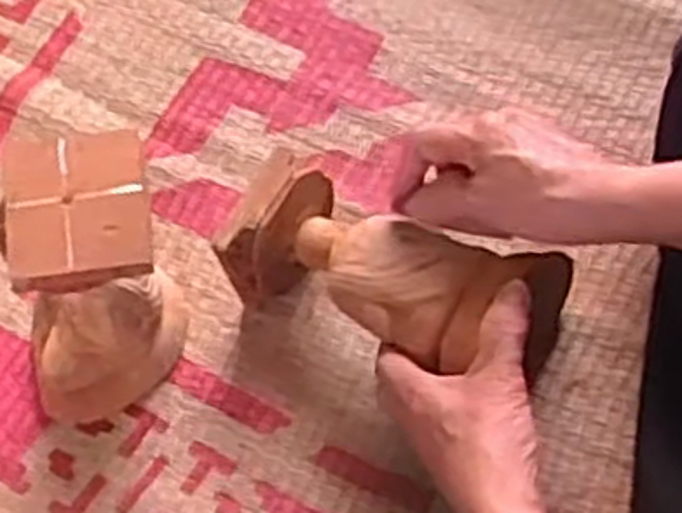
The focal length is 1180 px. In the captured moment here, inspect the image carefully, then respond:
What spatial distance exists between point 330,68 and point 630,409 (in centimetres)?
29.9

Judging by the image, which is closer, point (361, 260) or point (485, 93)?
point (361, 260)

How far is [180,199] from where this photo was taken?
30.11 inches

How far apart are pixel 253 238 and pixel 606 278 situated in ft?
0.70

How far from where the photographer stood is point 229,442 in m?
0.69

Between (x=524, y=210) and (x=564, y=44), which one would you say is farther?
(x=564, y=44)

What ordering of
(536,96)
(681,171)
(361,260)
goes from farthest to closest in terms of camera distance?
1. (536,96)
2. (361,260)
3. (681,171)

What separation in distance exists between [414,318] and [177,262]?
0.18 meters

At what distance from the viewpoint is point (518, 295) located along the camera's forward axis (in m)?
0.60

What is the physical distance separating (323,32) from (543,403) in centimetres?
29.8

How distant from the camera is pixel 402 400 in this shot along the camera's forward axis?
2.055 ft

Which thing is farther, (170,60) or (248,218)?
(170,60)

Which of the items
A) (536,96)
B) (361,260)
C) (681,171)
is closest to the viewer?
(681,171)

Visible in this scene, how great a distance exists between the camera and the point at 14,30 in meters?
0.83

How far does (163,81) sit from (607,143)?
0.30 meters

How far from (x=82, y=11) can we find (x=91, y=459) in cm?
32.6

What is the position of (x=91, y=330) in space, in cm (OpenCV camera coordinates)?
(-14.1, 4.2, 66.3)

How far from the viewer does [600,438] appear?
0.68m

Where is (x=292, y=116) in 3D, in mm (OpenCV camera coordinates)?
(-32, -93, 784)

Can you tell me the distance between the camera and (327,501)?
2.204ft

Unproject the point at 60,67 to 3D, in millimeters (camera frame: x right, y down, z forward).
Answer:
(-193, -130, 812)

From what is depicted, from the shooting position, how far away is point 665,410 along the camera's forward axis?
2.020 feet

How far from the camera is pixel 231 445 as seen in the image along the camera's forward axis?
27.23 inches
